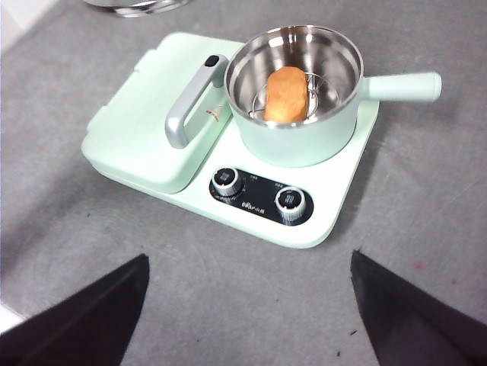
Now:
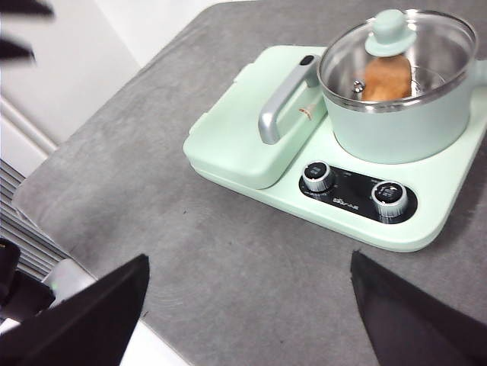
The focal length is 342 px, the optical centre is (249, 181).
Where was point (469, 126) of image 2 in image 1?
[356, 132]
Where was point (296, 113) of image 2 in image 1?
[203, 114]
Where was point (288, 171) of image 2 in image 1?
[197, 174]
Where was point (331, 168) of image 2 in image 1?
[239, 172]
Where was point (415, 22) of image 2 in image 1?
[311, 33]
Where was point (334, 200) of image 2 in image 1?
[243, 204]
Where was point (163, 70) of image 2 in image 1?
[48, 41]
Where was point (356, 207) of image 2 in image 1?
[262, 211]
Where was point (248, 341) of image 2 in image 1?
[166, 344]
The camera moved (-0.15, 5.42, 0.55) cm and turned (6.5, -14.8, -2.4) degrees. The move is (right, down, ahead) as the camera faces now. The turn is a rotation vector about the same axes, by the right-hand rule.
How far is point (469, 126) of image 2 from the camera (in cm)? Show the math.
In image 1: (356, 132)
Lens distortion: small
Without the rotation = (356, 132) rotated by (-6.5, 14.8, 2.4) degrees = (464, 175)
Disparity in y = 175 - 126 = 49 px
Pixels from centre = 175 - 181 = -6 px
Depth = (focal length * move down - pixels from centre * move ahead) / disparity = (342 * 5.42 - (-6) * 0.55) / 49 = (1853.64 - (-3.3)) / 49 = 1856.94 / 49 = 37.9 cm
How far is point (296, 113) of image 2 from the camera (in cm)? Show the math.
In image 1: (203, 114)
Lens distortion: small
Without the rotation = (203, 114) rotated by (-6.5, 14.8, 2.4) degrees = (294, 154)
Disparity in y = 154 - 113 = 41 px
Pixels from centre = 154 - 181 = -27 px
Depth = (focal length * move down - pixels from centre * move ahead) / disparity = (342 * 5.42 - (-27) * 0.55) / 41 = (1853.64 - (-14.85)) / 41 = 1868.49 / 41 = 45.6 cm
